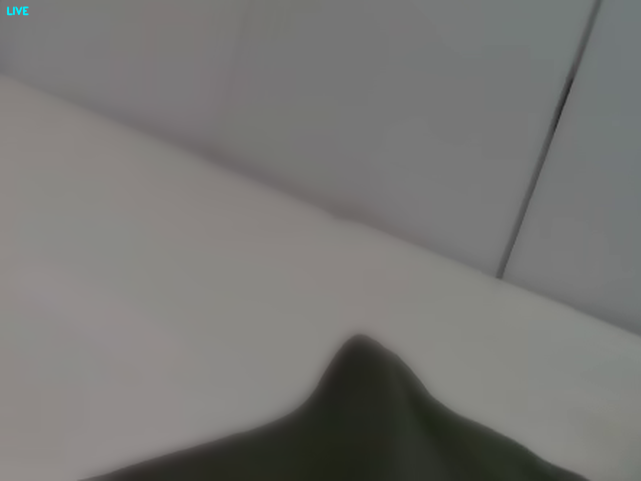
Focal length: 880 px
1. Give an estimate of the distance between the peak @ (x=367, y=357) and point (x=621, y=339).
35.1 cm
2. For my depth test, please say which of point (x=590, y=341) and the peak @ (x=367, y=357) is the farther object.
Point (x=590, y=341)
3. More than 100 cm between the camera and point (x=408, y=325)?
No
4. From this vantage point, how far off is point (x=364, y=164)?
95.0 cm
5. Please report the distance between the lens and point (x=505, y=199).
88.3 cm
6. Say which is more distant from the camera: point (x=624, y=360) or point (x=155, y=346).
Point (x=624, y=360)
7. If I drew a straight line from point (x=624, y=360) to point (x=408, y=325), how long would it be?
20.4 cm
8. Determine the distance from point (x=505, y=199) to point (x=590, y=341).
17.5 cm
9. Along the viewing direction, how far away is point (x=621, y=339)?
80.9 cm
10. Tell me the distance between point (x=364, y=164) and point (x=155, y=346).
49.1 cm
